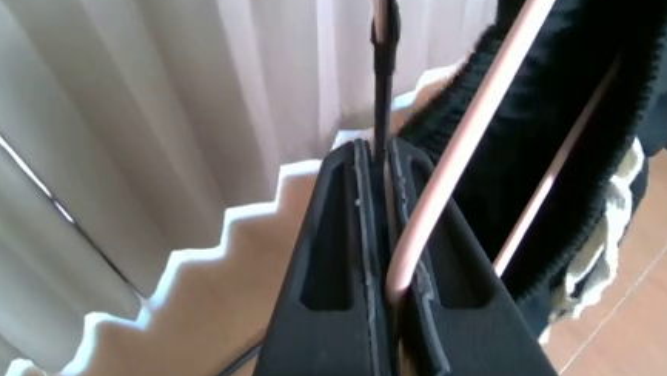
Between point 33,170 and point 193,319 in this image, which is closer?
point 33,170

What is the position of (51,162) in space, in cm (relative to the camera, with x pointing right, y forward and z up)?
(-45.7, 81.5, 4.1)

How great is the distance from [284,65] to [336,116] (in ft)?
0.99

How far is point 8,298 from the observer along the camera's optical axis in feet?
3.08

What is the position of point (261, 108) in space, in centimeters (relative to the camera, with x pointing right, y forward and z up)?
(-15.1, 105.4, 16.7)

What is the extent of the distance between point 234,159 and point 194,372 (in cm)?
48.3

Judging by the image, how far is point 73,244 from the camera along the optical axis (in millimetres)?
944

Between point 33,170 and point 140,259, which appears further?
point 140,259

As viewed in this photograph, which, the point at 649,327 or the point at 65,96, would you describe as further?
the point at 649,327

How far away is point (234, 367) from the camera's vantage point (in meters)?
1.12

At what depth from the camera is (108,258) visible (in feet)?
3.42

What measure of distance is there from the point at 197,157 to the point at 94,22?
38.7 cm

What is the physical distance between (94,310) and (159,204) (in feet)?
1.02

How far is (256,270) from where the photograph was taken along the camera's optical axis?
1.27 metres

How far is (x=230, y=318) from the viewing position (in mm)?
1199

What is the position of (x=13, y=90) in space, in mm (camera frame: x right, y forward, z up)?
(-448, 701, 137)

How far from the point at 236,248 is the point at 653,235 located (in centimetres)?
107.6

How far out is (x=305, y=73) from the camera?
3.501 feet

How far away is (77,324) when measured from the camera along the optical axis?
3.774ft

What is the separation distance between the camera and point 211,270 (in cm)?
127.5

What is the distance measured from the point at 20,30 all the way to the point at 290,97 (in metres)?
0.54
